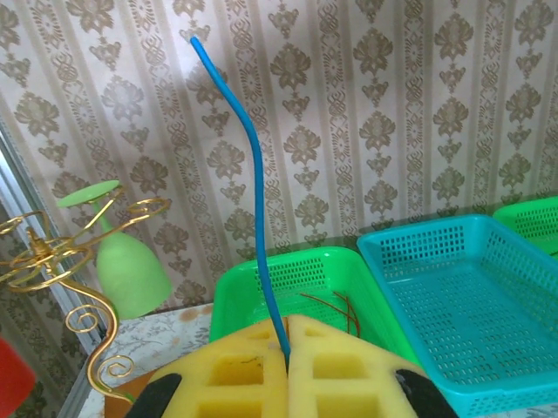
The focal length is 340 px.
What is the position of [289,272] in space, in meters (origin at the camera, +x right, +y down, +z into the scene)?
(0.015, 0.121, 0.659)

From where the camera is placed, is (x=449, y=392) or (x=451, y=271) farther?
(x=451, y=271)

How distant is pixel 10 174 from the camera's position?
55.3cm

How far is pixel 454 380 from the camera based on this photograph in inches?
18.51

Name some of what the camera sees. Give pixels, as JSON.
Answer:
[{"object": "blue cable", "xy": [258, 218]}]

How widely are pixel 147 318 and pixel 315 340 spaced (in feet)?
2.37

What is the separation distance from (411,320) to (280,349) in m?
0.57

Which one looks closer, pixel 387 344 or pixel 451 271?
pixel 387 344

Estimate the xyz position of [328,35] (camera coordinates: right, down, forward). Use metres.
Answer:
(0.075, -0.285, 0.551)

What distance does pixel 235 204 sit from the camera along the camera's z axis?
2.147 feet

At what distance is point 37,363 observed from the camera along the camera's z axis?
1.868ft

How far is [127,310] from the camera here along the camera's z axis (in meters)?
0.43

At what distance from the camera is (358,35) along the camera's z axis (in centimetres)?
55.6

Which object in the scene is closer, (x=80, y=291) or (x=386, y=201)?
(x=80, y=291)

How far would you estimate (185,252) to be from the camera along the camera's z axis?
2.247ft

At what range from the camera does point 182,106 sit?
572 mm

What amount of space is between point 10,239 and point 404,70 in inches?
28.62

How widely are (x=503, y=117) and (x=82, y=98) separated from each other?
0.75m
